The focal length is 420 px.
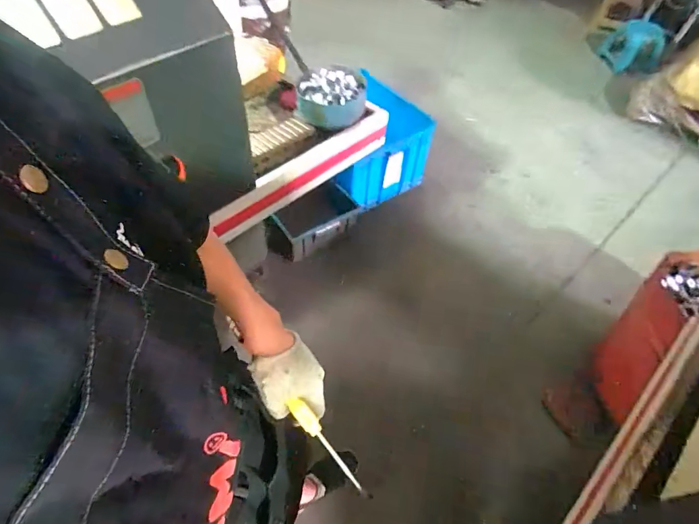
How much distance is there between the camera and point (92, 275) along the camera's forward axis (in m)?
0.231

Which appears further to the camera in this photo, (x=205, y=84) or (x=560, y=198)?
(x=560, y=198)

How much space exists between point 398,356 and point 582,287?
83.1cm

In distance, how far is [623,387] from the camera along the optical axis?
1.393m

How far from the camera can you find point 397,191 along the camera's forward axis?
1.978m

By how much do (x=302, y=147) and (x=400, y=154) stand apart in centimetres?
77.7

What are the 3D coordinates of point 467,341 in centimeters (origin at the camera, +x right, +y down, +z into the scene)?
(45.1, 30.5, 165.5)

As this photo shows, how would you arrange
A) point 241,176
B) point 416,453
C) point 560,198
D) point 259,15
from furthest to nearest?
1. point 259,15
2. point 560,198
3. point 416,453
4. point 241,176

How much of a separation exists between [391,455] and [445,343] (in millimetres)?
464

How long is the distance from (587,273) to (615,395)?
0.542 metres

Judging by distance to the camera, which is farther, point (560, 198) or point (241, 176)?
point (560, 198)

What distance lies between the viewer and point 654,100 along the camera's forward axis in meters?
2.289

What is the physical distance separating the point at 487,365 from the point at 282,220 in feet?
3.158

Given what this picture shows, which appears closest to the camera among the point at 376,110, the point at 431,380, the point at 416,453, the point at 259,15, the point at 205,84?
the point at 205,84

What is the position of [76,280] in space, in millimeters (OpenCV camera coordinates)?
(-151, 10, 225)

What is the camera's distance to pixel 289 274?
5.744 feet

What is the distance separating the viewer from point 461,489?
132.1 cm

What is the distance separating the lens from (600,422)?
1356 millimetres

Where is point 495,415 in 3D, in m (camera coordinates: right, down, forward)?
(0.489, 0.519, 1.457)

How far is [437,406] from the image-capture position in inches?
58.74

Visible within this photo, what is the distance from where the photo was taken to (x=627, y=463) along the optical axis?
669mm

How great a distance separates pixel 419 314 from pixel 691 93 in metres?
1.849

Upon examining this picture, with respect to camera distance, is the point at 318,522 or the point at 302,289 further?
the point at 302,289
